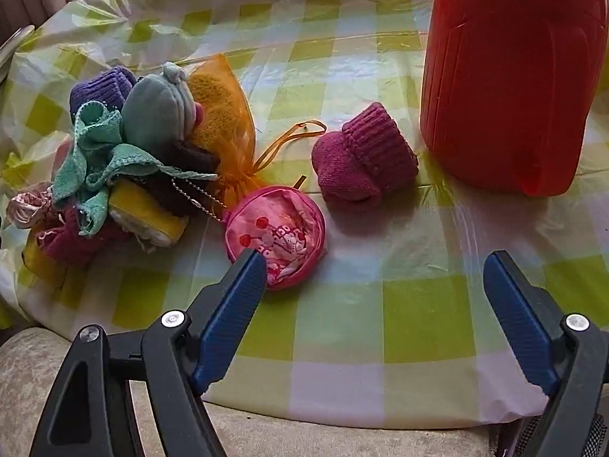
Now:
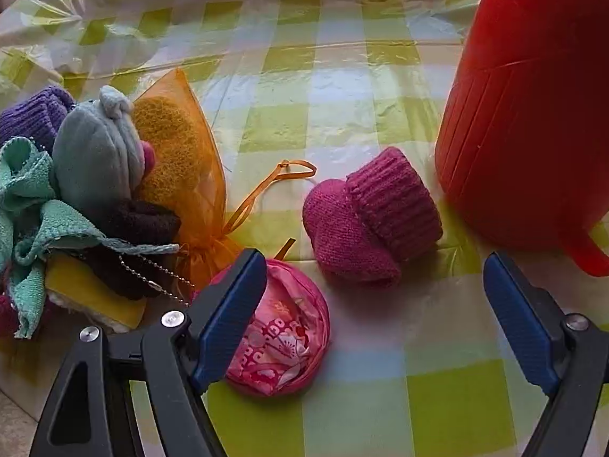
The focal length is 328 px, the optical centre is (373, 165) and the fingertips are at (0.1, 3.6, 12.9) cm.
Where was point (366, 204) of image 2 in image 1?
[353, 140]
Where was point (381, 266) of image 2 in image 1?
[362, 185]
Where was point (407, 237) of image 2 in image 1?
[384, 165]
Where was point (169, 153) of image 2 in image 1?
[214, 112]
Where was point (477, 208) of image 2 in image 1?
[449, 154]
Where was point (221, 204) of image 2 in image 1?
[251, 151]
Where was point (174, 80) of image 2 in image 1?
[217, 62]
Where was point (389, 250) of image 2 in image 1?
[370, 175]
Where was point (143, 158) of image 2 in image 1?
[195, 112]
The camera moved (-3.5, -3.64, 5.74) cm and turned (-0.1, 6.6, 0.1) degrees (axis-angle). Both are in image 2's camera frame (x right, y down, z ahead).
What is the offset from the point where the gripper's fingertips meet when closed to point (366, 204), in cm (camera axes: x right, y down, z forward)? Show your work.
Match in image 1: (353, 140)
Lens distortion: small
With the camera's turn undone = (353, 140) rotated by (0.1, -6.6, -0.1) degrees = (315, 139)
Shift in y = 139 − 204 = -65 px
Pixels from centre = 139 − 165 = -26 px
Depth = (focal length × move down − pixels from centre × move ahead) ÷ shift = (328 × (-3.64) − (-26) × 5.74) ÷ (-65) = (-1193.92 − (-149.24)) ÷ (-65) = -1044.68 ÷ (-65) = 16.1 cm
Right of the camera = (x − centre x) × depth ÷ focal length = (366 − 373) × 16.1 ÷ 328 = -0.3 cm
Down from the camera = (y − centre y) × depth ÷ focal length = (204 − 165) × 16.1 ÷ 328 = 1.9 cm
Offset = (right, down, depth) − fingertips = (-0.3, 1.9, 16.1) − (0.1, 3.6, 12.9) = (-0.4, -1.7, 3.2) cm
Would the fingertips close on that exact spot? no
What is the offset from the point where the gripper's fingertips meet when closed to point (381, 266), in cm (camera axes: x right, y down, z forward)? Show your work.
Match in image 1: (362, 185)
Lens distortion: small
With the camera's turn undone = (362, 185) rotated by (0.1, -6.6, -0.1) degrees = (324, 185)
Shift in y = 185 − 266 = -81 px
Pixels from centre = 185 − 165 = 20 px
Depth = (focal length × move down − pixels from centre × move ahead) ÷ shift = (328 × (-3.64) − 20 × 5.74) ÷ (-81) = (-1193.92 − 114.8) ÷ (-81) = -1308.72 ÷ (-81) = 16.2 cm
Right of the camera ≈ 0.4 cm
Down from the camera ≈ 5.2 cm
Offset = (right, down, depth) − fingertips = (0.4, 5.2, 16.2) − (0.1, 3.6, 12.9) = (0.3, 1.6, 3.3) cm
Would the fingertips close on that exact spot? no
